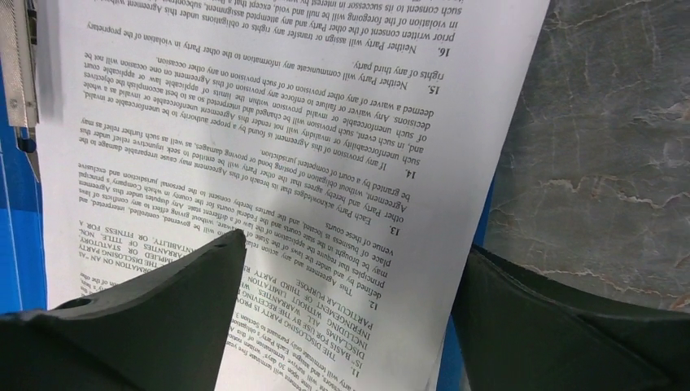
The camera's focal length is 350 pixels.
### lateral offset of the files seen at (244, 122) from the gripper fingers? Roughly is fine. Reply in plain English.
Best guess: 43mm to the left.

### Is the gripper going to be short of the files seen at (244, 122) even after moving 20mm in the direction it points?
yes

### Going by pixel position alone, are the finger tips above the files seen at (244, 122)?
No.

